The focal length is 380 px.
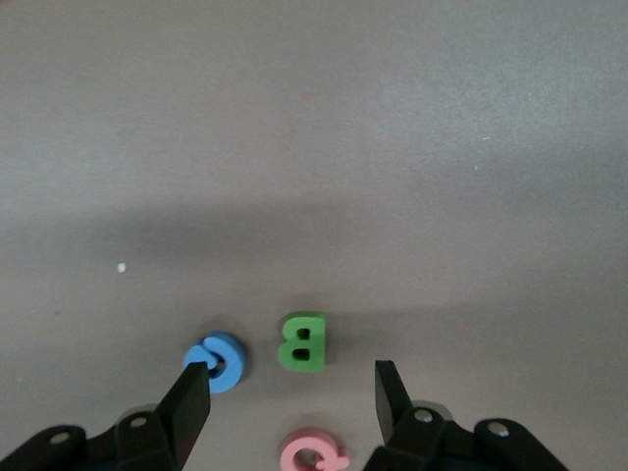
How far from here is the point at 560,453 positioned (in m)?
0.216

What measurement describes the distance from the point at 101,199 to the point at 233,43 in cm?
10.6

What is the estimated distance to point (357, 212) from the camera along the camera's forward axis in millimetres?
197

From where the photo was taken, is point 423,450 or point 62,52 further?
point 62,52

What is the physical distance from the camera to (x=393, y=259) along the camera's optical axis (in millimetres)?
200

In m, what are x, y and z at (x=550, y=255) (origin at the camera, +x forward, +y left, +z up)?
(0.197, -0.123, -0.010)

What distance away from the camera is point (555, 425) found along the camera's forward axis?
0.213m

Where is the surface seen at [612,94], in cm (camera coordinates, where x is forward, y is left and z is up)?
(18.4, -14.5, 7.0)

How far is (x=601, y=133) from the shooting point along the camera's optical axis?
0.187 meters

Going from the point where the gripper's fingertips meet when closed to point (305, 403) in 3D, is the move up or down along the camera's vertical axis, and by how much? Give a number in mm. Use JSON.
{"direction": "down", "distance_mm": 36}

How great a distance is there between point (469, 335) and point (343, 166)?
114mm

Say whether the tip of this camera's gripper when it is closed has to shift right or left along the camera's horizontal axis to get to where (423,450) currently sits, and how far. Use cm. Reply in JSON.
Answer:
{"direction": "right", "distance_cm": 3.7}

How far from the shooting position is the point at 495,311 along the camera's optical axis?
20.3 centimetres

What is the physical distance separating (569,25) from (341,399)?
0.224m

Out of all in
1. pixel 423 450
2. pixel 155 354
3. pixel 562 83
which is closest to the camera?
pixel 423 450

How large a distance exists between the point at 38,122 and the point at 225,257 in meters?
0.119

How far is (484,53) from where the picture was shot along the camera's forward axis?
18.2 centimetres

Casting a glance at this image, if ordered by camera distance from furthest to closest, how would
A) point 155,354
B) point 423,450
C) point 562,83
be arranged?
1. point 155,354
2. point 562,83
3. point 423,450

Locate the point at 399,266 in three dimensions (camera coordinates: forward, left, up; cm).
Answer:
(20.1, -4.4, -1.6)

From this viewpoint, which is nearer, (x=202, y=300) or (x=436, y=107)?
(x=436, y=107)

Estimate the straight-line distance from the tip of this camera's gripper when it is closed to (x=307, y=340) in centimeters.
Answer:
3.8

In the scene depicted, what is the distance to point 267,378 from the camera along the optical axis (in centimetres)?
21.5

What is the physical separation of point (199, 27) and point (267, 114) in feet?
0.173

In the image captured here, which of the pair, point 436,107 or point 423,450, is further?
point 436,107

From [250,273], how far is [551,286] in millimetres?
161

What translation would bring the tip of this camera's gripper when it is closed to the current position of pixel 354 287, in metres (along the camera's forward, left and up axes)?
(0.040, -0.031, 0.033)

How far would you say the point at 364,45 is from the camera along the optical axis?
0.184 m
